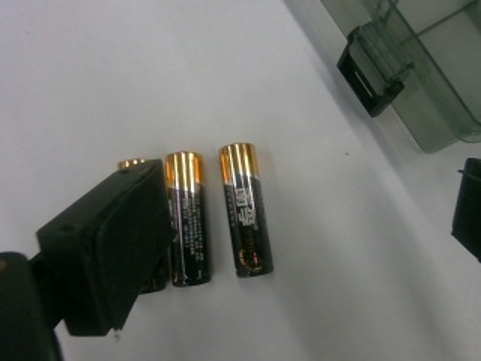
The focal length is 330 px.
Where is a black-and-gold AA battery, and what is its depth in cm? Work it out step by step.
Pixel: (238, 160)
Opposite edges: (235, 143), (255, 274)
Apparent size = √((255 − 235)² + (274 − 143)²) = 133 px
Real size ≈ 4.9 cm
Depth = focal length × real size / apparent size = 330 × 4.9 / 133 = 12.2 cm
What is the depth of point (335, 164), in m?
0.133
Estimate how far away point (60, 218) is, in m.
0.061
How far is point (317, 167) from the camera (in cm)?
13.3
